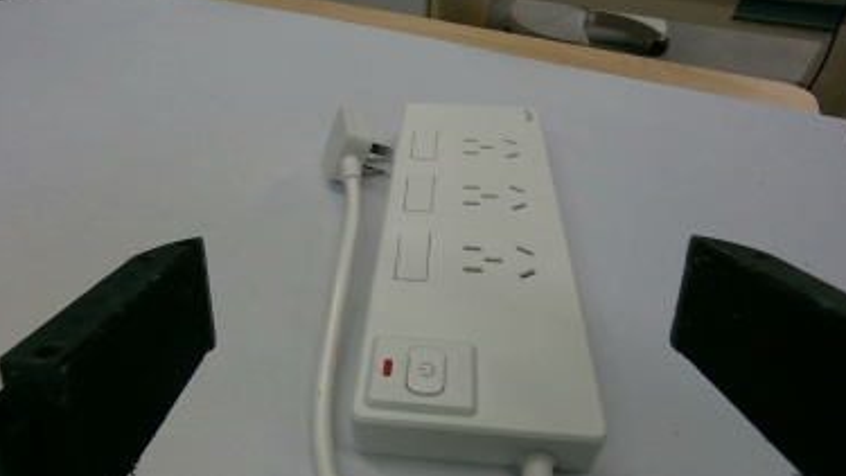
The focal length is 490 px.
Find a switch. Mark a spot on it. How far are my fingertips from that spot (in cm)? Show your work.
Where the fingertips would meet: at (437, 249), depth ≈ 11.2 cm
Switch: at (425, 375), depth ≈ 17.1 cm
Ahead = object depth − fingertip depth = 17.1 − 11.2 = 5.9 cm
Right of the fingertips ≈ 0.0 cm
Down from the fingertips ≈ 4.7 cm
Distance = √(ahead² + right² + down²) = √(5.9² + 0.0² + 4.7²) = 7.5 cm
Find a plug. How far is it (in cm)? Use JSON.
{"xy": [353, 145], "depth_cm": 27.1}
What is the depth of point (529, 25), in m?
1.732
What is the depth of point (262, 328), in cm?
21.8
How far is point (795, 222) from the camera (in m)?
0.266
